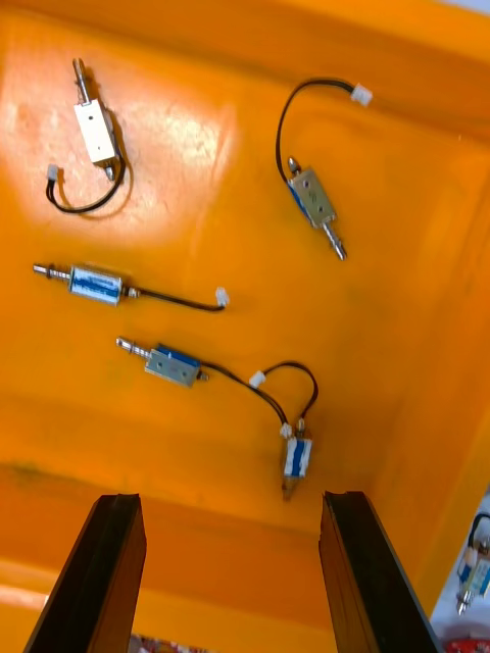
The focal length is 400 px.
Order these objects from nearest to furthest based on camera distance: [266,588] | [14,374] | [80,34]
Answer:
[80,34] < [266,588] < [14,374]

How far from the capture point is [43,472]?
0.874 ft

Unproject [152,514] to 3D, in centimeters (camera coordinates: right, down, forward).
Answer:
(-5.4, 13.0, 26.1)

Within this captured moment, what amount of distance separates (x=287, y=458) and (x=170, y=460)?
77mm

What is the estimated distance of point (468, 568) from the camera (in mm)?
274

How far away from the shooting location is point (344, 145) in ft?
0.720

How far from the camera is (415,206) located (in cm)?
22.6

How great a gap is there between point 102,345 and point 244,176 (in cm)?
13.1

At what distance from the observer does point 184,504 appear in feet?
0.889

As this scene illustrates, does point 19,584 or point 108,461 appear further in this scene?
point 108,461

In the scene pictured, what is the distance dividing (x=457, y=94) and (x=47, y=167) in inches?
8.34

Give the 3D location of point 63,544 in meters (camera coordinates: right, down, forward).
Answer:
(-0.097, 0.129, 0.224)

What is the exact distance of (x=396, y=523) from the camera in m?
0.231

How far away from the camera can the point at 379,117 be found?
0.708 ft

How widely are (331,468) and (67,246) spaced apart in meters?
0.216

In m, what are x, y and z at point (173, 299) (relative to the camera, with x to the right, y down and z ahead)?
(-0.037, -0.010, 0.237)

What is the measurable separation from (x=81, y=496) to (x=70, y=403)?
62 mm

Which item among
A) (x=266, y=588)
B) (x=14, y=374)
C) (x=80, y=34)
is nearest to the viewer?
(x=80, y=34)

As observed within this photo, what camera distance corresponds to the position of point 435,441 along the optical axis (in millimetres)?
216

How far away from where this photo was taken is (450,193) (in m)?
0.224

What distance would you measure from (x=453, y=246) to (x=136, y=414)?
8.57 inches

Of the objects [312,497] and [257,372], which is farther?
[312,497]
